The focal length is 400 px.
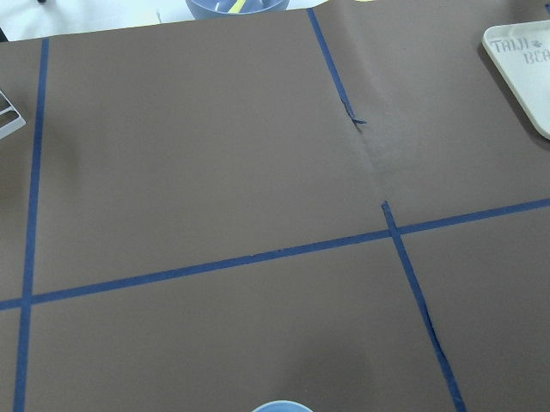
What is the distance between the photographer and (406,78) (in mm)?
573

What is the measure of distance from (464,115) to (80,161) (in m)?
0.506

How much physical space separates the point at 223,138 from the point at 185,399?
303mm

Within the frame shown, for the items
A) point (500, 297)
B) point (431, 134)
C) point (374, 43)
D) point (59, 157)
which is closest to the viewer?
point (500, 297)

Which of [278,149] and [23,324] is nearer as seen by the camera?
[23,324]

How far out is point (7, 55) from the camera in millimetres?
561

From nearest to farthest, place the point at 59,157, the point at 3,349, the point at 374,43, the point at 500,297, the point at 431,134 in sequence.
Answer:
the point at 3,349 < the point at 500,297 < the point at 59,157 < the point at 431,134 < the point at 374,43

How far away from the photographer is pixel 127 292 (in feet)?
1.371

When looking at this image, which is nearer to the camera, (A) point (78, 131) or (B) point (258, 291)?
(B) point (258, 291)

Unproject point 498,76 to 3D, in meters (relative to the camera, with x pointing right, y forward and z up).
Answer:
(0.326, 0.584, 0.193)

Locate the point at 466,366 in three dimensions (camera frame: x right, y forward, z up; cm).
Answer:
(19.0, 39.8, -15.9)

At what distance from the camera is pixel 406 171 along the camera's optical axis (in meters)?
0.502

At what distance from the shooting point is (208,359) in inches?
15.42

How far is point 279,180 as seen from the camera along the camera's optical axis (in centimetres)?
48.8

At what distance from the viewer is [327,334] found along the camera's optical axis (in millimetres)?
407

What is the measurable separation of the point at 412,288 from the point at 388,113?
243 millimetres

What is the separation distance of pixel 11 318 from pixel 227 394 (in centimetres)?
23.1

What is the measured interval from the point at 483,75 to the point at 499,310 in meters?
0.347

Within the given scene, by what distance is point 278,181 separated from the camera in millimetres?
487

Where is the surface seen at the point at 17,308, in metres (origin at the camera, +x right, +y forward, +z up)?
(-0.263, 0.405, -0.102)

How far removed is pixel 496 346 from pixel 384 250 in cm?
14.6

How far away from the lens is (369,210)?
47.4cm

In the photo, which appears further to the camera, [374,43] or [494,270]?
[374,43]
